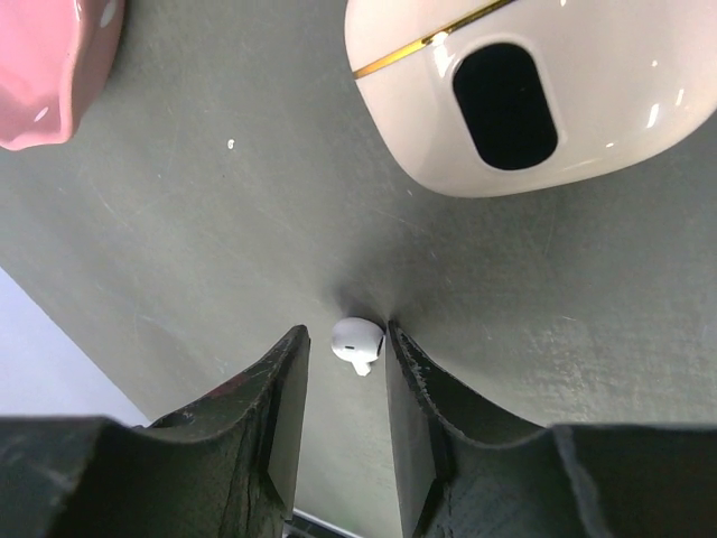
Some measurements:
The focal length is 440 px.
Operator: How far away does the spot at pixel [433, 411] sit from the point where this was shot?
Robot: From the lens, the spot at pixel [433, 411] is about 3.1in away.
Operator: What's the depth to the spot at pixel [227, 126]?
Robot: Looking through the camera, the spot at pixel [227, 126] is about 5.1in away.
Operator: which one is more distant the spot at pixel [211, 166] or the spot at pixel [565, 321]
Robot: As for the spot at pixel [211, 166] and the spot at pixel [565, 321], the farther away is the spot at pixel [211, 166].
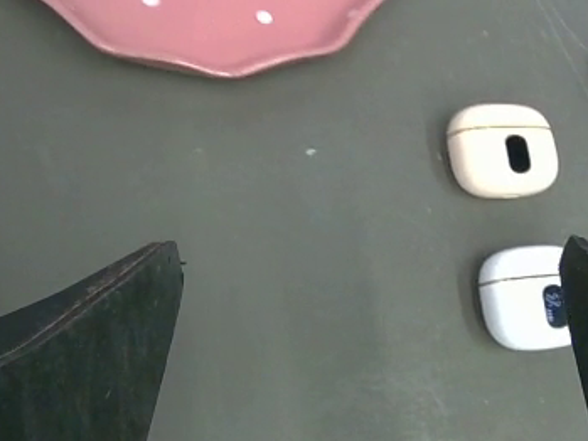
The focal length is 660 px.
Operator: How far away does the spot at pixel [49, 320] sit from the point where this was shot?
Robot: From the lens, the spot at pixel [49, 320] is about 4.0in away.
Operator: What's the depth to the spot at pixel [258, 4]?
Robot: Looking through the camera, the spot at pixel [258, 4] is about 11.8in away.
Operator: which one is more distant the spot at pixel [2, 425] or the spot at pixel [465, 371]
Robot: As for the spot at pixel [2, 425] and the spot at pixel [465, 371], the farther away is the spot at pixel [465, 371].
